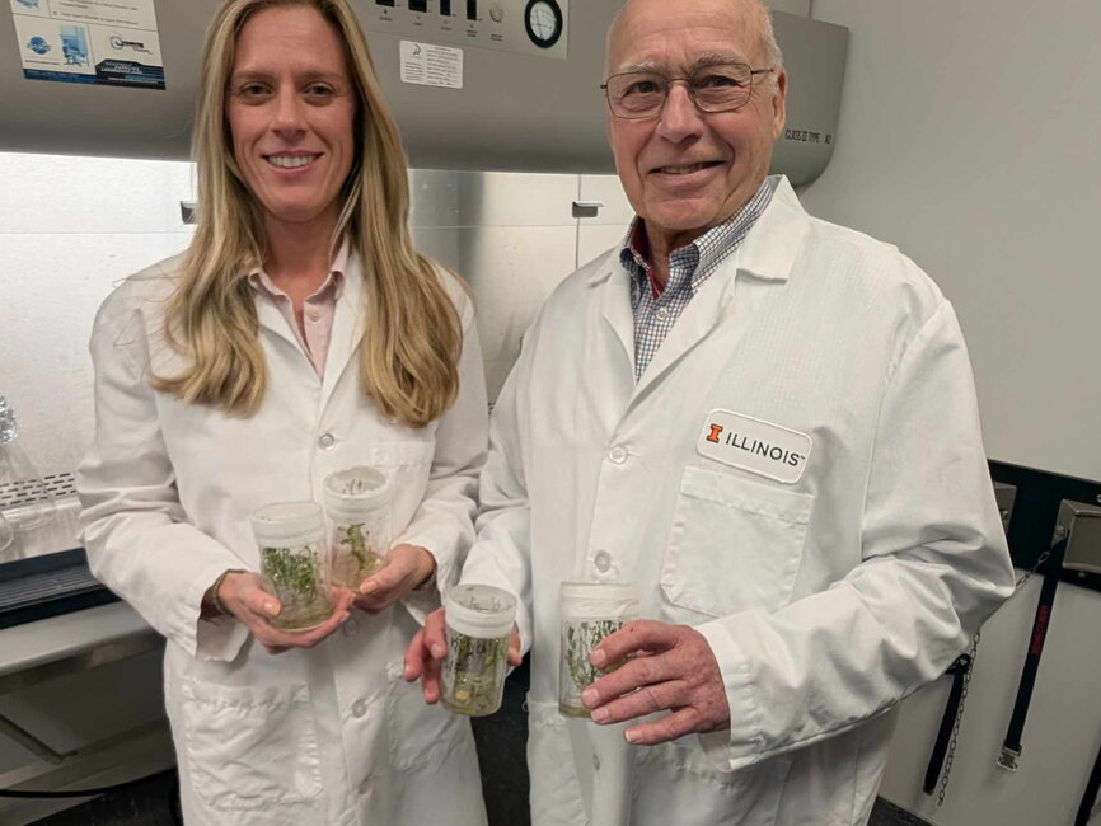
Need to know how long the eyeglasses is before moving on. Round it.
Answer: ~6 in.
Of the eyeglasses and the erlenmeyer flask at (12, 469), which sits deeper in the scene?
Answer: The erlenmeyer flask.
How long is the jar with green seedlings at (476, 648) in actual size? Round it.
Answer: ~5 in.
